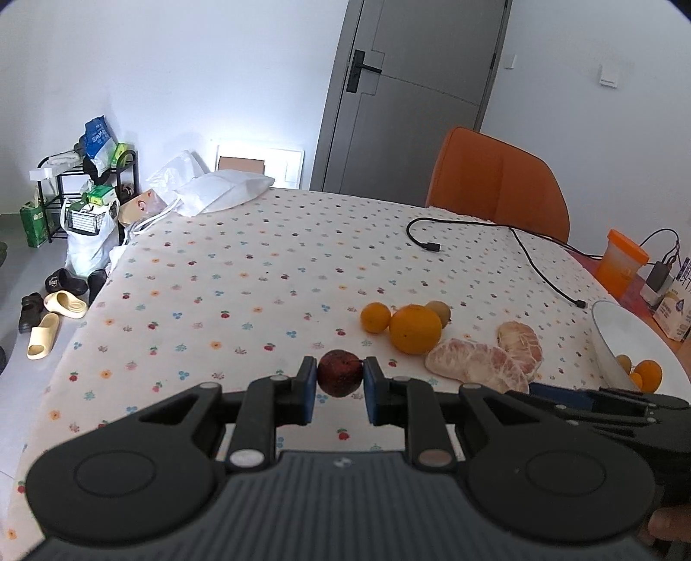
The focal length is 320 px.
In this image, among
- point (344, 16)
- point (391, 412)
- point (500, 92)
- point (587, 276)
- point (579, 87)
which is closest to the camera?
point (391, 412)

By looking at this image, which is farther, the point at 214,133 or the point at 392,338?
the point at 214,133

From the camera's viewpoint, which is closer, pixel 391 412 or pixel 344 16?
pixel 391 412

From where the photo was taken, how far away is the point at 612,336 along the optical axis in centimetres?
30.5

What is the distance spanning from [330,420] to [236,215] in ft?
0.933

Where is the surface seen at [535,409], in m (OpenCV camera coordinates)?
(0.055, 0.035, 0.075)

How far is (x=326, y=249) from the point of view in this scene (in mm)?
348

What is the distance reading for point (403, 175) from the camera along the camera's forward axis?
1.725 meters

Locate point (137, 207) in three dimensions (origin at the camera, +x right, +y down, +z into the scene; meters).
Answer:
(-1.059, -0.419, 1.381)

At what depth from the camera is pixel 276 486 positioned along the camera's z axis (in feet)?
0.166

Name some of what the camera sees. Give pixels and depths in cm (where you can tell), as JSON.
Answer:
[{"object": "orange chair", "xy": [497, 181], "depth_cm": 76.5}, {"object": "white bag", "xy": [224, 189], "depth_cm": 36.5}, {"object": "brown kiwi", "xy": [439, 312]}, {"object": "orange cup", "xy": [619, 258]}, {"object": "black cable", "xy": [532, 263]}, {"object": "dark red round fruit", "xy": [339, 373], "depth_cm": 13.3}]

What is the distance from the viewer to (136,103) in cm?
123.1

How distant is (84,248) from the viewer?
1167 millimetres

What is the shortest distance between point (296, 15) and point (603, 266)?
163.1 centimetres

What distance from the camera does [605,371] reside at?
244 millimetres

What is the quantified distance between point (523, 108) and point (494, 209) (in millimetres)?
939

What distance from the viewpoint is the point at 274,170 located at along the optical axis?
62.78 inches

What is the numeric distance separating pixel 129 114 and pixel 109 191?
0.491m
